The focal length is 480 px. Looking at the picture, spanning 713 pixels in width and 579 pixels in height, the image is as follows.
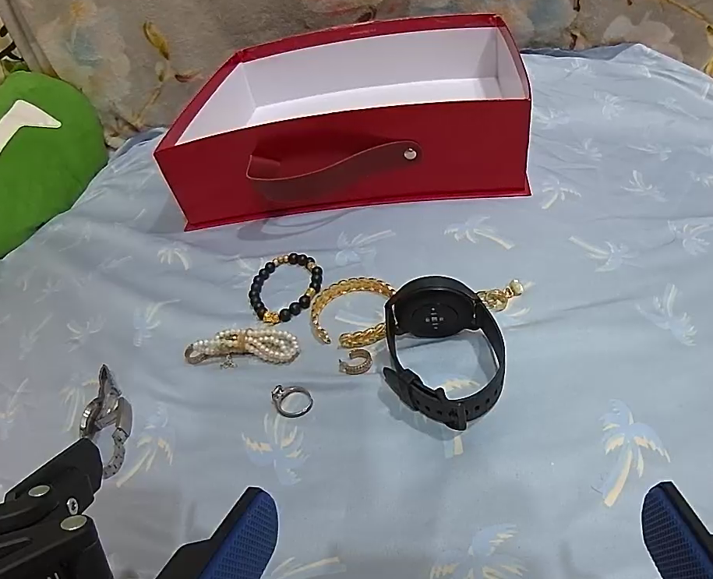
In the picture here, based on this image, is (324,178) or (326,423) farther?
(324,178)

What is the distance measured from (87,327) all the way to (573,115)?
54.2 cm

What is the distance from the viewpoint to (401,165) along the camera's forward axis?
0.39 metres

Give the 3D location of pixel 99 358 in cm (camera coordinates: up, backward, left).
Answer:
(-4.5, -34.1, 20.6)

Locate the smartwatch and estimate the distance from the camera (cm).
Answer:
(447, 348), 27.3 cm

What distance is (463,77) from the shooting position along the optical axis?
0.56 metres

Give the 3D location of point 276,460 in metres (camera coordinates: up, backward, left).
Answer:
(-0.087, -0.240, 0.044)

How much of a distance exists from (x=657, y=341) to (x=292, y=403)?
8.56 inches

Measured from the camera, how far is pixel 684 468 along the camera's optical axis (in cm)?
18.2

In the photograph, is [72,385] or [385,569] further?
[72,385]

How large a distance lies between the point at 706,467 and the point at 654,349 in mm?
82

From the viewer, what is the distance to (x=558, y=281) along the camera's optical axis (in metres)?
0.30

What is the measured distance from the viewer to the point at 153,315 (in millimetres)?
363

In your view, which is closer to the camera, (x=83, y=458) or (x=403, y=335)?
(x=83, y=458)

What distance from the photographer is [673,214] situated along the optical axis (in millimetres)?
343

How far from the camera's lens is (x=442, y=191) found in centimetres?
40.7

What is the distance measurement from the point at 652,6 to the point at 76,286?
77.6 cm

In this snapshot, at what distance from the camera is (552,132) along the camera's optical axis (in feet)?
1.58
